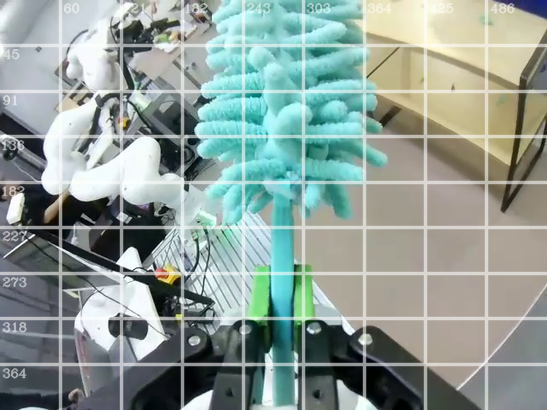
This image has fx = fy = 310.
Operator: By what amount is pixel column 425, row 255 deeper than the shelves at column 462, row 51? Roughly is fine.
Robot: 10 inches
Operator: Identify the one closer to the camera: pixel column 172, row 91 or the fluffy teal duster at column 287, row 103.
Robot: The fluffy teal duster at column 287, row 103
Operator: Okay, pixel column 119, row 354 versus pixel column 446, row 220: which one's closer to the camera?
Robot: Pixel column 446, row 220
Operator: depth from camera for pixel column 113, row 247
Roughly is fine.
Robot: 90 inches
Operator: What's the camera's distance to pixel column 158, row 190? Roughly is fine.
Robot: 38 inches
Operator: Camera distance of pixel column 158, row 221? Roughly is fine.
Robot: 102 inches
